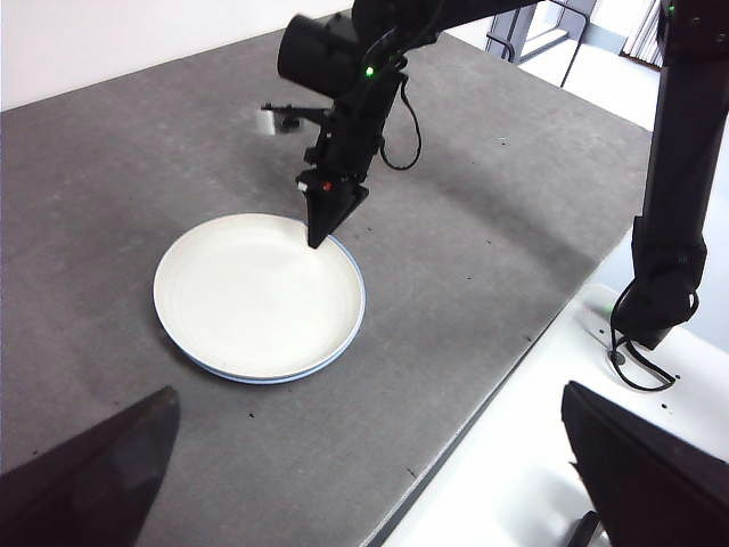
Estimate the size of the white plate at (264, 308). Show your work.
Real size ≈ 22.3 cm
Edge pixels: (154, 299), (365, 299)
Size in the image = 365 - 154 = 211 px
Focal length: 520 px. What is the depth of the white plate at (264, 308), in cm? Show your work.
Distance = focal length · real size / size in the image = 520 · 22.3 / 211 = 55.0 cm
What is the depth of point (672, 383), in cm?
58.6
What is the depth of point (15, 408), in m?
0.468
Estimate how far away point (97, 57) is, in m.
0.827
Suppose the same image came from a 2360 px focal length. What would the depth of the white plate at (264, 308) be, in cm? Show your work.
Distance = focal length · real size / size in the image = 2360 · 22.3 / 211 = 249.4 cm
